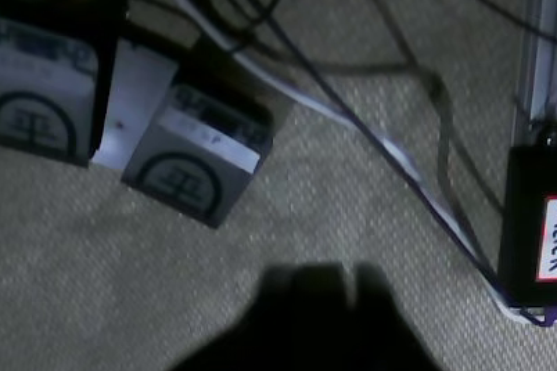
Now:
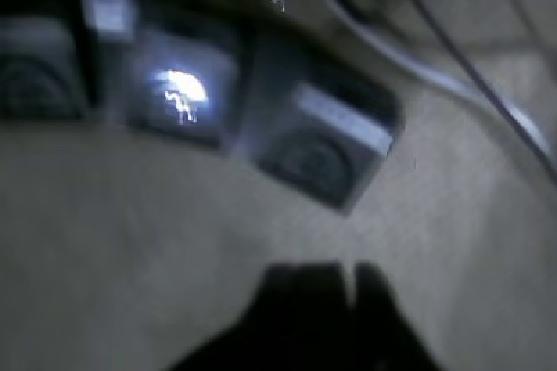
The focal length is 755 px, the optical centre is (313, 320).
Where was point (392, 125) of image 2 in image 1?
[261, 145]
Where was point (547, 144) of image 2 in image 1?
[418, 170]
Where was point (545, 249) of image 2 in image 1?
[420, 265]
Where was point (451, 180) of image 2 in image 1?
[326, 198]
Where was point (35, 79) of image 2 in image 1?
out of view
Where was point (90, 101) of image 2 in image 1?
out of view
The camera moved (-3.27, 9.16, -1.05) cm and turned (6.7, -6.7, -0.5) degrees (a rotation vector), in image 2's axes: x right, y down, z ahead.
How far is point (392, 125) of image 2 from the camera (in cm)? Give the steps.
In image 1: (261, 145)
Lens distortion: small
Corrected for the turn = (261, 145) rotated by (-6.7, 6.7, 0.5) degrees = (351, 236)
Parallax in y = 236 − 125 = 111 px
Pixels from centre = 236 − 320 = -84 px
Depth = (focal length × move down − pixels from centre × move ahead) / parallax = (755 × 9.16 − (-84) × (-1.05)) / 111 = (6915.8 − 88.2) / 111 = 6827.6 / 111 = 61.5 cm
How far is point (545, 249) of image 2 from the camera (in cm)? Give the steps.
In image 1: (420, 265)
Lens distortion: small
Corrected for the turn = (420, 265) rotated by (-6.7, 6.7, 0.5) degrees = (512, 355)
Parallax in y = 355 − 249 = 106 px
Pixels from centre = 355 − 320 = 35 px
Depth = (focal length × move down − pixels from centre × move ahead) / parallax = (755 × 9.16 − 35 × (-1.05)) / 106 = (6915.8 − (-36.75)) / 106 = 6952.55 / 106 = 65.6 cm
